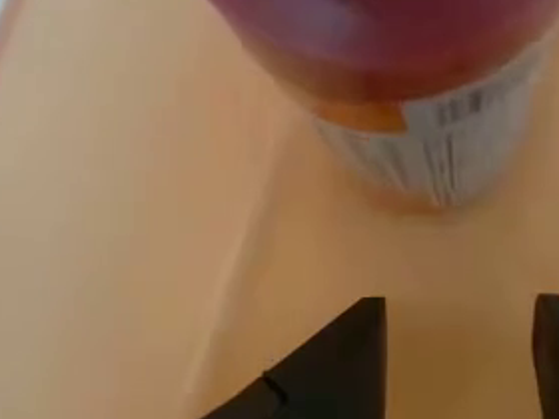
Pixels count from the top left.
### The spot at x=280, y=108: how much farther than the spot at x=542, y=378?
Estimated 3.4 centimeters.

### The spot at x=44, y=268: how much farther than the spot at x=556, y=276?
Estimated 2.5 centimeters.

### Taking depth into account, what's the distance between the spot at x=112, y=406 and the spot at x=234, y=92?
Best guess: 6.3 centimeters.

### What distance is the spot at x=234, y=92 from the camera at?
It's roughly 13.0 centimeters from the lens.

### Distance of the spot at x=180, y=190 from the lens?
I'd estimate 13.0 centimeters.

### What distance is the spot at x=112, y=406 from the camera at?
12.7 centimeters or so.

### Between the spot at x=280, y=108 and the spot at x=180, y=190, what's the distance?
That's roughly 2.5 centimeters.

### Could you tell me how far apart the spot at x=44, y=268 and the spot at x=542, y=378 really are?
The distance is about 9.5 centimeters.

